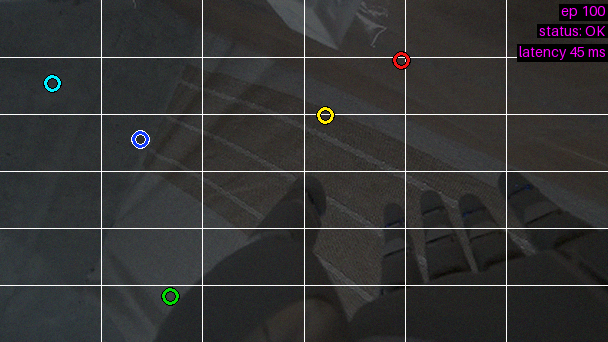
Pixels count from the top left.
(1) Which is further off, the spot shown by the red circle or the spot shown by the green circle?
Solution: the spot shown by the green circle
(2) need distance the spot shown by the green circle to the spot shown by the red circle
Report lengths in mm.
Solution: 768 mm
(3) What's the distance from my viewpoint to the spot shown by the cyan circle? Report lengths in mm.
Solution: 923 mm
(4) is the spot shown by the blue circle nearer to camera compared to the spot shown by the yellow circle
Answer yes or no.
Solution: no
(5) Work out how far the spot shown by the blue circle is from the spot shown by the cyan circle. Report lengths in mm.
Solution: 232 mm
